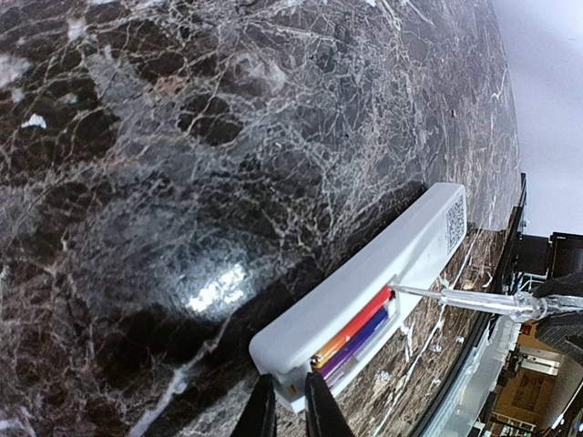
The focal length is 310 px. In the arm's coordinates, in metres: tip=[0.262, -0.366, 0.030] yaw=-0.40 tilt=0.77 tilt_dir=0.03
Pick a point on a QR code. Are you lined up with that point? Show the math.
QR code: at (456, 218)
Where the gripper would land, going straight down: (291, 385)
Error right in the image ≈ 0.114 m
Error up in the image ≈ 0.045 m
Image right, in the arm's axes = (cos(yaw), sin(yaw)) = (cos(-0.40), sin(-0.40)) = (0.921, -0.389)
Image up, in the arm's axes = (-sin(yaw), cos(yaw)) = (0.389, 0.921)
Move = error right · image right + error up · image up = 0.114 · (0.921, -0.389) + 0.045 · (0.389, 0.921) = (0.122, -0.003) m
Target = tip + move = (0.262, -0.366) + (0.122, -0.003) = (0.384, -0.369) m
Distance to move = √(0.122² + (-0.003)²) = 0.122 m
Lined up (within 0.02 m)? 0.122 ≥ 0.02, so no
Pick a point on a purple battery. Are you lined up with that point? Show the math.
Purple battery: at (347, 352)
Where the gripper would land, going straight down: (291, 385)
Error right in the image ≈ 0.024 m
Error up in the image ≈ 0.004 m
Image right, in the arm's axes = (cos(yaw), sin(yaw)) = (cos(-0.40), sin(-0.40)) = (0.921, -0.389)
Image up, in the arm's axes = (-sin(yaw), cos(yaw)) = (0.389, 0.921)
Move = error right · image right + error up · image up = 0.024 · (0.921, -0.389) + 0.004 · (0.389, 0.921) = (0.024, -0.006) m
Target = tip + move = (0.262, -0.366) + (0.024, -0.006) = (0.286, -0.372) m
Distance to move = √(0.024² + (-0.006)²) = 0.025 m
Lined up (within 0.02 m)? 0.025 ≥ 0.02, so no
